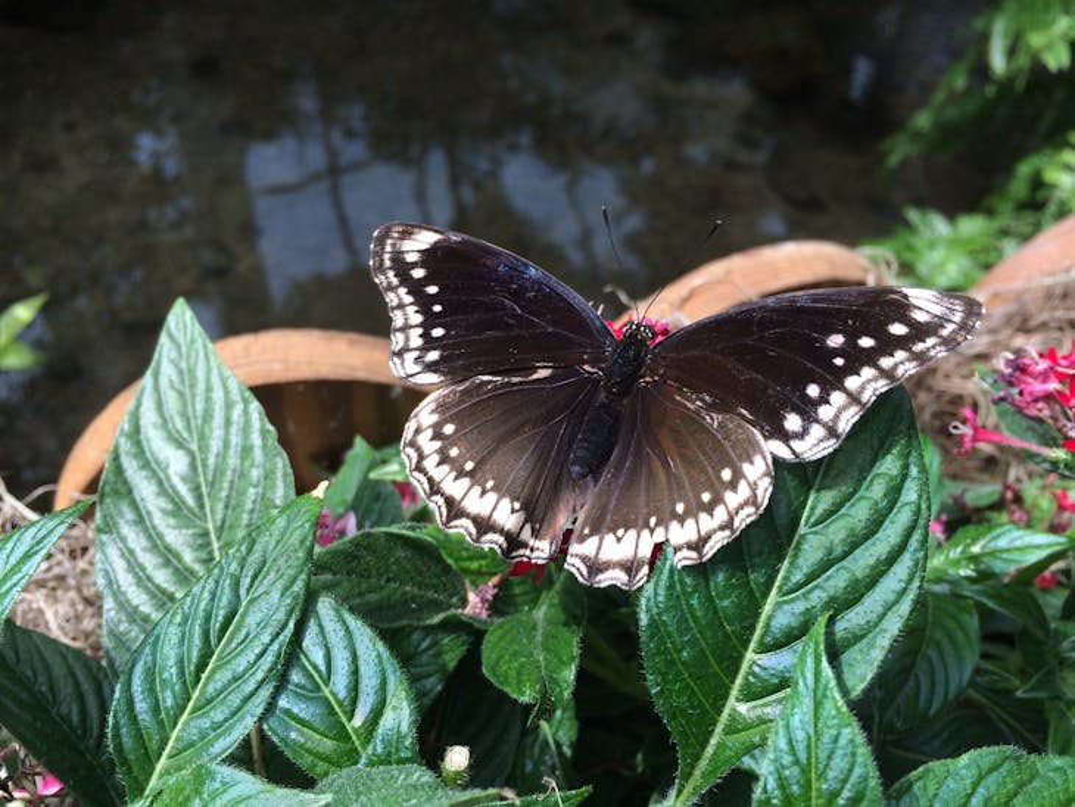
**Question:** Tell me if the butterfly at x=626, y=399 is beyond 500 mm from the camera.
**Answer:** nope

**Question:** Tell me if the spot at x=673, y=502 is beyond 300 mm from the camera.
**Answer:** nope

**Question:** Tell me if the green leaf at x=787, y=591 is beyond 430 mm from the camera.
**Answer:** nope

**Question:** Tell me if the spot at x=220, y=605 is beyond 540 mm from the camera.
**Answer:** nope

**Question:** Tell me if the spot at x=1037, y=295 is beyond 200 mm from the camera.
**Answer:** yep

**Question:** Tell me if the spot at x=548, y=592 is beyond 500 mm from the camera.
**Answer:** nope

